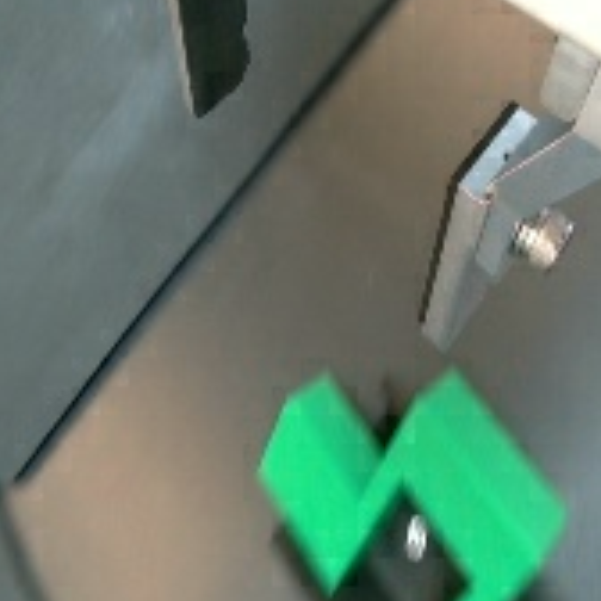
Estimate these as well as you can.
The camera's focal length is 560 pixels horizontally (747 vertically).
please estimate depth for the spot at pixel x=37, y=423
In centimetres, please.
36cm.
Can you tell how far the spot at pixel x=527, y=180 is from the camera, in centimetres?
10cm.
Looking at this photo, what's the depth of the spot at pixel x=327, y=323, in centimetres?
34cm.
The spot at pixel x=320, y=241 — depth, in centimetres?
35cm.
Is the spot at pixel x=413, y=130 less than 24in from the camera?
Yep.
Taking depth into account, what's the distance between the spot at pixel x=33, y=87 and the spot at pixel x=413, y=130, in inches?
9in.
